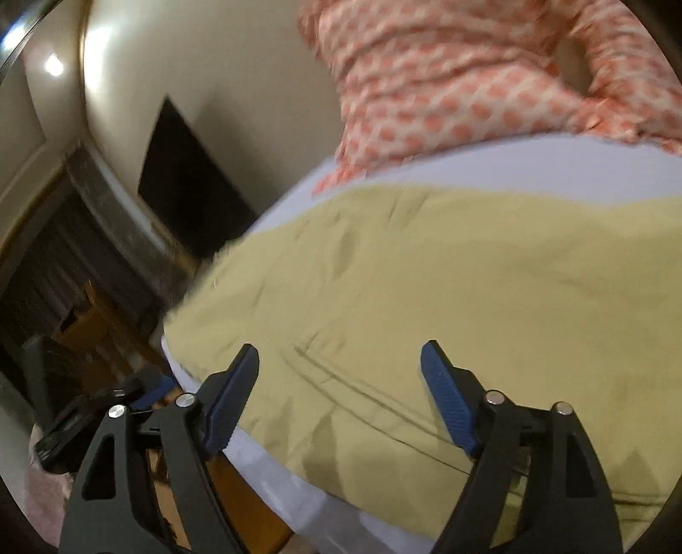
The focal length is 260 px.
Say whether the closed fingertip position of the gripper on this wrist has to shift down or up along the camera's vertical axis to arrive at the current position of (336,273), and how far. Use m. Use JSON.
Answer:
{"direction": "up", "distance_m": 0.040}

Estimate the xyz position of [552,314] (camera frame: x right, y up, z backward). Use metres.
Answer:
(0.113, -0.020, -0.106)

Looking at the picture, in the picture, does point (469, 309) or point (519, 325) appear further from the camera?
point (469, 309)

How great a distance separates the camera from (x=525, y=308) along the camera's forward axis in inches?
4.68

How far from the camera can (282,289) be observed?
247 mm

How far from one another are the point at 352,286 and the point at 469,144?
10.23 inches

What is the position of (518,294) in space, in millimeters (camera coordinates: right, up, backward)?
(103, -10, -127)

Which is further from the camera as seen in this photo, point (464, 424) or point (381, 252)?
point (381, 252)

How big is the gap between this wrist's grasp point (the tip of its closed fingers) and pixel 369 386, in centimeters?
3.4

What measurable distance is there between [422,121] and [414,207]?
184 mm

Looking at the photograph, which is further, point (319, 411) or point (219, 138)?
point (219, 138)

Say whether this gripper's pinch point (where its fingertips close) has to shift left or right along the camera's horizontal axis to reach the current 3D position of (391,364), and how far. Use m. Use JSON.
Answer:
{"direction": "right", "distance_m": 0.029}

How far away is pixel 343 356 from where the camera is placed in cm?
16.9

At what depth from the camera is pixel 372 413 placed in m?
0.129

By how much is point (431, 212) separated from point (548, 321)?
133mm

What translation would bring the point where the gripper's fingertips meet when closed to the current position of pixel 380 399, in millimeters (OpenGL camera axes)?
(21, -31, -3)

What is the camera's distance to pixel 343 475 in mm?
107

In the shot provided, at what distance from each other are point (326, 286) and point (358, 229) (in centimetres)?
7.2

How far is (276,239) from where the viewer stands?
314 mm

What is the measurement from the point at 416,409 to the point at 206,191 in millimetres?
957

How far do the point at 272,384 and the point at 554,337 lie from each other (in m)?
0.185

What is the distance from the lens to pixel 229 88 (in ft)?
2.046

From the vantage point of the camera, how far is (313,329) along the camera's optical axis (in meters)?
0.200

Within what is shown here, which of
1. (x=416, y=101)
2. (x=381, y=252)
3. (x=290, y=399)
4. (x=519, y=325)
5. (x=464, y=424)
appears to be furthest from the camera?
(x=416, y=101)

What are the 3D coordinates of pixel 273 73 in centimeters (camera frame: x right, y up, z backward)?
(-18.1, 55.2, -53.6)

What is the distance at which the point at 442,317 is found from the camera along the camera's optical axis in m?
0.148

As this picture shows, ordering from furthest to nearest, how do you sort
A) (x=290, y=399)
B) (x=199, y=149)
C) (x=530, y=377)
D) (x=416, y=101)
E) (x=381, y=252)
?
(x=199, y=149) > (x=416, y=101) > (x=381, y=252) > (x=290, y=399) > (x=530, y=377)
